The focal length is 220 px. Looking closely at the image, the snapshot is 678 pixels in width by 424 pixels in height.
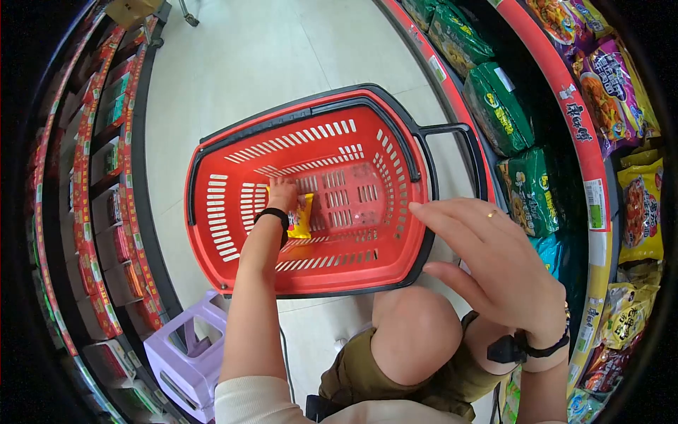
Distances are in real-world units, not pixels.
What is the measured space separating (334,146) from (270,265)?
0.304 m

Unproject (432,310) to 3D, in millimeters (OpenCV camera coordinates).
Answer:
(106, 121, 235)

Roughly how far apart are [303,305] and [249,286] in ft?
1.630

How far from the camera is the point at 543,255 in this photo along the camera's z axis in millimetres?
322

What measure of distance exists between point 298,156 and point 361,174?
8.33 inches

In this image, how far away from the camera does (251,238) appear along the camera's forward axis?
0.335 meters

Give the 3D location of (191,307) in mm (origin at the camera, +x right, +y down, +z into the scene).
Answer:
(-588, 363, 610)

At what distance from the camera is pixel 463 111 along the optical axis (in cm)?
45.5

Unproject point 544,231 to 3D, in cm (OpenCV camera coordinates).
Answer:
(43.1, 4.3, 32.4)

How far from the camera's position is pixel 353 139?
0.467m

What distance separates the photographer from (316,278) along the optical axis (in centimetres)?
36.3

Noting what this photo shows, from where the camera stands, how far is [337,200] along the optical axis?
651mm

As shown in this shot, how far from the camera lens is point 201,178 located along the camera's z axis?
398 mm

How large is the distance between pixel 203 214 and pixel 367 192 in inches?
17.62

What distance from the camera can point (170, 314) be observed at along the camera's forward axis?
673mm

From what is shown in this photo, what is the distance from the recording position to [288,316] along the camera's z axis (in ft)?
2.340
